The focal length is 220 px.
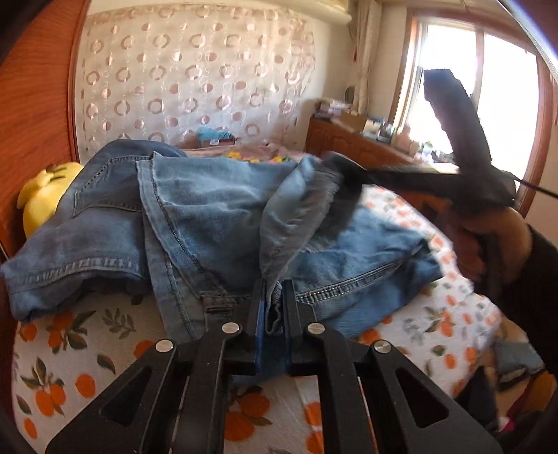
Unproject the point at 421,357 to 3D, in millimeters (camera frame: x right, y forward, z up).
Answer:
(140, 143, -117)

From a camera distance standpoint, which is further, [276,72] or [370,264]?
[276,72]

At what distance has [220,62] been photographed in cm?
139.9

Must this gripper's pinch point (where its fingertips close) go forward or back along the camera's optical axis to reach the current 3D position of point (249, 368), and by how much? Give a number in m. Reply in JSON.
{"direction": "back", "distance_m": 0.068}

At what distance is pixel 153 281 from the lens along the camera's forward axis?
0.136 meters

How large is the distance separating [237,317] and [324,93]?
2412 millimetres

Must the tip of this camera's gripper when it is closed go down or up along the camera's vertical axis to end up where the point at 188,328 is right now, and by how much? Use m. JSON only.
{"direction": "down", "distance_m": 0.027}

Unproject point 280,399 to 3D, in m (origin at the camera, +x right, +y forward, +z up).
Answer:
(0.004, 0.115, -0.112)

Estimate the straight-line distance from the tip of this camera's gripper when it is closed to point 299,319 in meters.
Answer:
0.047

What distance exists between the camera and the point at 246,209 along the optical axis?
0.660 feet

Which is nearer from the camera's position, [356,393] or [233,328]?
[356,393]

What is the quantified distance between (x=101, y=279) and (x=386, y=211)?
1.437ft

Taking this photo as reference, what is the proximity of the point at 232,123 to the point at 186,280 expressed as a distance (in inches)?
78.93

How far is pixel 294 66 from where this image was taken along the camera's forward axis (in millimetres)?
1617

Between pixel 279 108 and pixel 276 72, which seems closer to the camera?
pixel 276 72

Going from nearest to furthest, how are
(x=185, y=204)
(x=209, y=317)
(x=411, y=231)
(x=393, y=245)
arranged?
(x=209, y=317), (x=185, y=204), (x=393, y=245), (x=411, y=231)

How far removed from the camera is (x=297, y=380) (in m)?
0.128

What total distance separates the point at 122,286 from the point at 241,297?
0.106 meters

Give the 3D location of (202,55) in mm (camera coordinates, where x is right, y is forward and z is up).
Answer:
(-616, 1288, 1533)

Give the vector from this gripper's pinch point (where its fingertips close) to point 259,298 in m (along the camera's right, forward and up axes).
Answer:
(-0.006, -0.033, 0.005)

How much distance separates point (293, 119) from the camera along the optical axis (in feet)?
6.407

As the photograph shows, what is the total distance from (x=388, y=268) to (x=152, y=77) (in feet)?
6.727

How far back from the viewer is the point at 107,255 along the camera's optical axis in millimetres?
119

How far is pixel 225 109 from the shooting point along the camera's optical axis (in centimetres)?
170.6

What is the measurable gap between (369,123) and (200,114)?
148.5cm

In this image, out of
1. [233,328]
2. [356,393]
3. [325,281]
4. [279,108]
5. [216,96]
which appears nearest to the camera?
[356,393]

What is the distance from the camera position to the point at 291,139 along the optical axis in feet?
6.798
